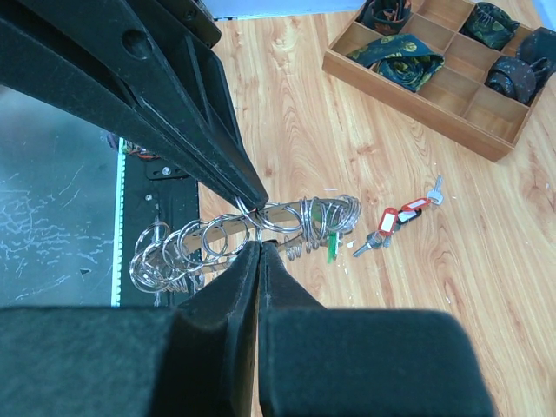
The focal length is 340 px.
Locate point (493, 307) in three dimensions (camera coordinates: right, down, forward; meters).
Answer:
(0.318, 0.147, 0.487)

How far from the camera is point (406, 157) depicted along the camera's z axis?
1.873ft

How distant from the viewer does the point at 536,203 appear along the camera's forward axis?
0.55m

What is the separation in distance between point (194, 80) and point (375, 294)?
0.43 meters

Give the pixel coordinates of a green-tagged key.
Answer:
[333, 248]

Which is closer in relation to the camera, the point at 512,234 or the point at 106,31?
the point at 106,31

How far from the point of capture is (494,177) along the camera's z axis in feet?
1.84

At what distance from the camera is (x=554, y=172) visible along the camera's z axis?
565 mm

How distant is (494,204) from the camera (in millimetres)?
543

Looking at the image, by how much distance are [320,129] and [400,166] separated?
5.89 inches

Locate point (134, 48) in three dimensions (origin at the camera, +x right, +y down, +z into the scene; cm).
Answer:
(-4.6, -5.1, 10.9)

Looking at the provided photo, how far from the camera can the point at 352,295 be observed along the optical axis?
49.1cm

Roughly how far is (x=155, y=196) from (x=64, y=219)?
14.4 cm

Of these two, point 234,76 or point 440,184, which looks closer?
point 440,184

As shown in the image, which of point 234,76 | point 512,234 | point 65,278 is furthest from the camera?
point 234,76

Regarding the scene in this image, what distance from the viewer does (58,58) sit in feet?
0.34

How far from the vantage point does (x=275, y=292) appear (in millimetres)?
89

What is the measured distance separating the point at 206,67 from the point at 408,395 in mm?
164
